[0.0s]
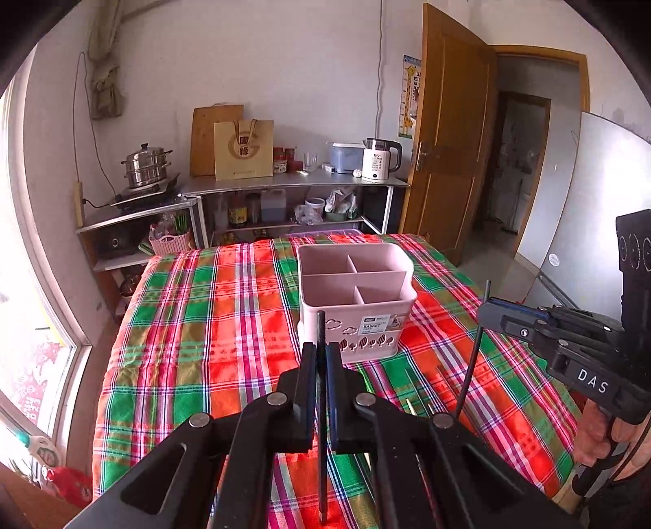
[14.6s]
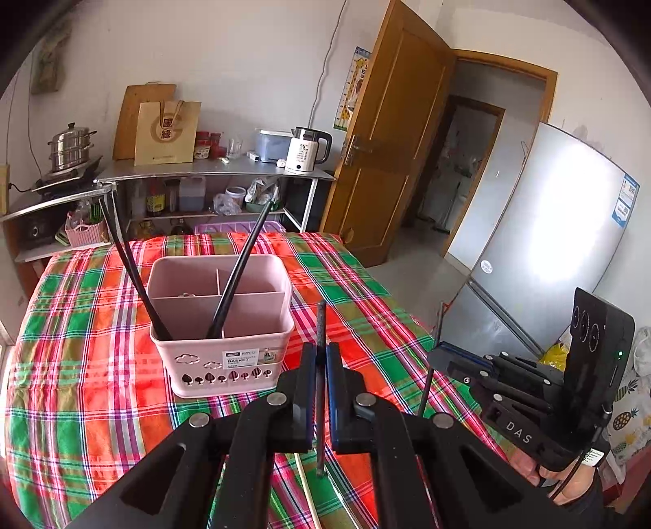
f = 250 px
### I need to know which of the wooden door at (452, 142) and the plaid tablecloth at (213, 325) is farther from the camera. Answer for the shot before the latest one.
The wooden door.

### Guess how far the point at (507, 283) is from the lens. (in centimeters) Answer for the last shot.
About 78.9 centimeters.

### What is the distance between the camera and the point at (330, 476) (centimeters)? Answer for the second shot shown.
About 22.2 centimeters.

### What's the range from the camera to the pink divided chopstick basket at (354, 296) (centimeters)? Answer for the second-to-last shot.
About 32.8 centimeters.

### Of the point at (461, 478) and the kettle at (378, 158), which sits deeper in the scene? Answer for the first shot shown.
The kettle at (378, 158).

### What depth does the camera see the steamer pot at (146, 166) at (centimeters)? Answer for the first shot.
About 91.7 centimeters.

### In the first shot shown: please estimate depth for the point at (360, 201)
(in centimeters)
About 163.3 centimeters.

